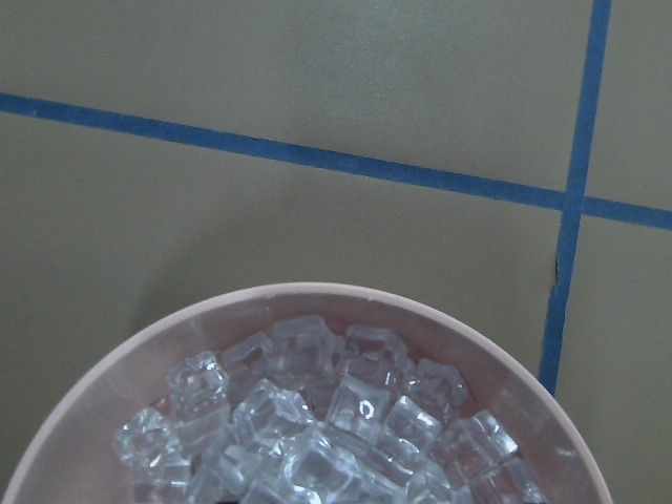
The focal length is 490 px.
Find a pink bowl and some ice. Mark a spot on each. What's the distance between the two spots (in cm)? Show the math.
Pink bowl: at (68, 466), depth ~ 17.1 cm
Ice: at (358, 408), depth ~ 19.4 cm
Gap in the image plane ~ 10.4 cm
Depth gap = 19.4 - 17.1 = 2.3 cm
Distance = sqrt(gap in the image plane**2 + depth gap**2) = sqrt(10.4**2 + 2.3**2) = 10.7 cm
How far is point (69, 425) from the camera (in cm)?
15.9
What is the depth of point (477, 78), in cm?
26.1
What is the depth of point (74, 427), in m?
0.163
